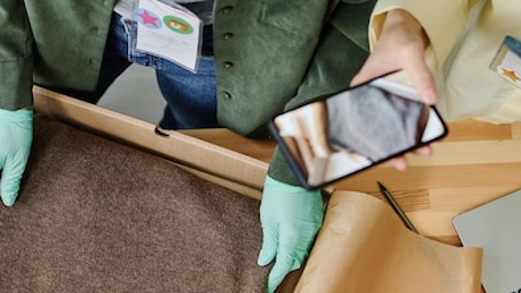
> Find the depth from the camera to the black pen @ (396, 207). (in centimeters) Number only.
147.8
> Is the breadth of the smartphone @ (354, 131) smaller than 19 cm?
yes
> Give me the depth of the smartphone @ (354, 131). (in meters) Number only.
1.124
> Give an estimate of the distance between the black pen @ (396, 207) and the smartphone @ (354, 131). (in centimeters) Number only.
37.3
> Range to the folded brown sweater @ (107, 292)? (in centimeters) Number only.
135.6
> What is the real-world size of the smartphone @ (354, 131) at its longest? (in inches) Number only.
6.3
